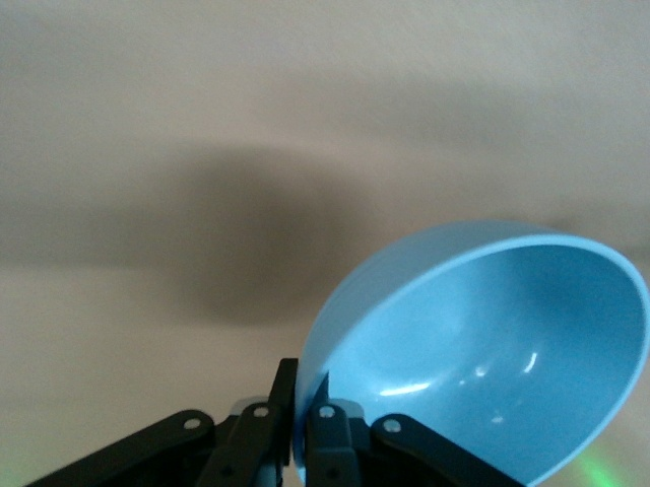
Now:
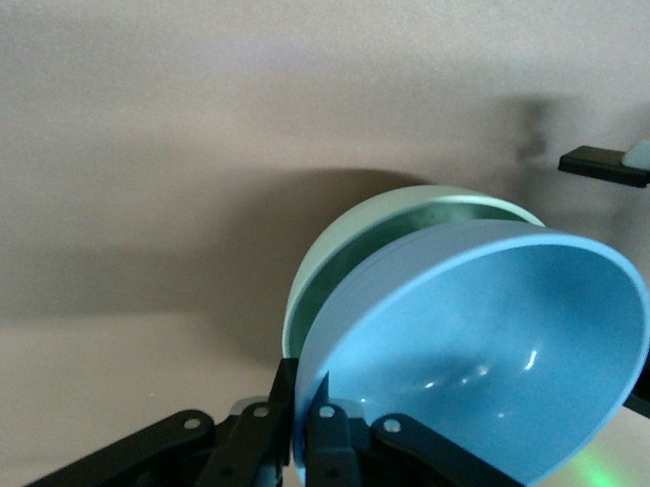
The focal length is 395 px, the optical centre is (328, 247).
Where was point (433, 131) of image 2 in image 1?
[509, 215]
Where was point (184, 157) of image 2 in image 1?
[360, 229]
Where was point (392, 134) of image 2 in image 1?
[485, 217]
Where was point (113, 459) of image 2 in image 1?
on the gripper
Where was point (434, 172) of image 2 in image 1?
hidden
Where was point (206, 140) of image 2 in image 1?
[376, 219]
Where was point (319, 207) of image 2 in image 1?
hidden
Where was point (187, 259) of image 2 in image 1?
hidden
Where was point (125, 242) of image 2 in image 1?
[311, 279]
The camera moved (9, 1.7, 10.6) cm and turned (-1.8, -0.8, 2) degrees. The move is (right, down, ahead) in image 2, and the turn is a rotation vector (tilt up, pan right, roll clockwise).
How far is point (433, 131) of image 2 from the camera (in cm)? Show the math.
Same point in image 1: (509, 215)
Lens distortion: small
Without the rotation = (509, 215) rotated by (1.8, 0.8, -2) degrees = (515, 196)
Disparity in x = 515 - 433 = 82 px
Pixels from centre = 515 - 328 = 187 px
Depth = (focal length · move right - pixels from centre · move ahead) / disparity = (395 · 9 - 187 · 10.6) / 82 = (3555 - 1982.2) / 82 = 1572.8 / 82 = 19.2 cm
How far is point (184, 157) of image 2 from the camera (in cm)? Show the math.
Same point in image 1: (360, 229)
Lens distortion: small
Without the rotation = (360, 229) rotated by (1.8, 0.8, -2) degrees = (365, 215)
Disparity in x = 365 - 184 = 181 px
Pixels from centre = 365 - 328 = 37 px
Depth = (focal length · move right - pixels from centre · move ahead) / disparity = (395 · 9 - 37 · 10.6) / 181 = (3555 - 392.2) / 181 = 3162.8 / 181 = 17.5 cm
